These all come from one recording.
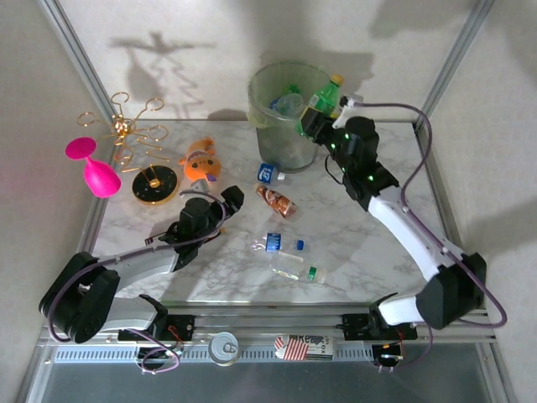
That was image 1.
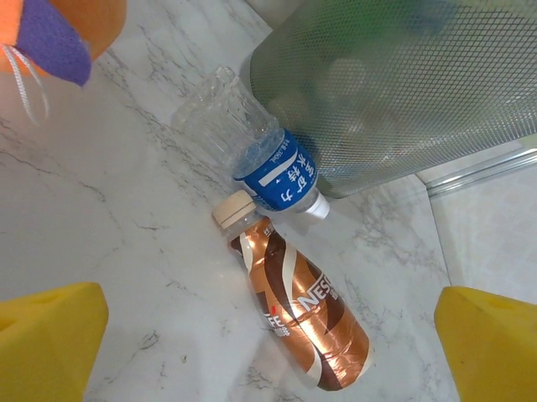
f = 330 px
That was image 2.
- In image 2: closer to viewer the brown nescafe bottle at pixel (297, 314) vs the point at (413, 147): brown nescafe bottle at pixel (297, 314)
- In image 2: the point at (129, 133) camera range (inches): 9.3
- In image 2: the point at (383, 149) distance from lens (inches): 11.7
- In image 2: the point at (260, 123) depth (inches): 10.1
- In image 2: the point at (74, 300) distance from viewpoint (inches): 3.2
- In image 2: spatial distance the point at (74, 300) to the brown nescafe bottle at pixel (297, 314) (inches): 7.0
